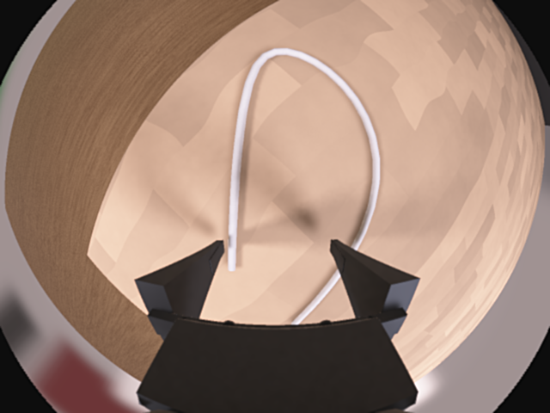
Who's closer to the camera, the point at <212, 296> or the point at <76, 209>?
=> point at <212, 296>
Which is closer to where the photo was taken from, the point at <406, 264> or the point at <217, 170>?
=> point at <217, 170>
distance camera the point at <176, 160>
Answer in mm.
=> 141
depth from camera for the point at <203, 104>
Answer in mm.
=> 131
How far away does the point at <285, 202> sit from the point where this was shot? Answer in mm.
=> 154
how far is it the point at <203, 104> to the point at <285, 202>
Answer in mm.
=> 109
